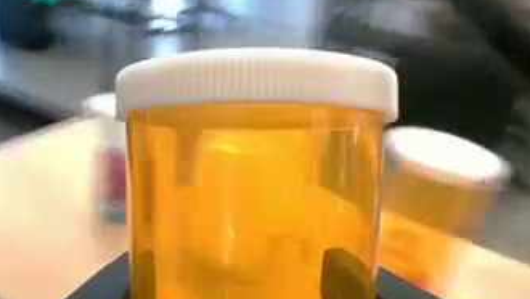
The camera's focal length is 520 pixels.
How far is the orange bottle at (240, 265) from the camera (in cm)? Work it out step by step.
Actual size ~ 3.8 cm
Endpoints: (130, 265), (376, 265)
Size in pixels = 376 - 130 = 246 px
Depth = focal length * actual size / size in pixels = 520 * 3.8 / 246 = 8.0 cm
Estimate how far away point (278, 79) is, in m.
0.07
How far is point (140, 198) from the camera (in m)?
0.08
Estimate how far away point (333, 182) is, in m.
0.07
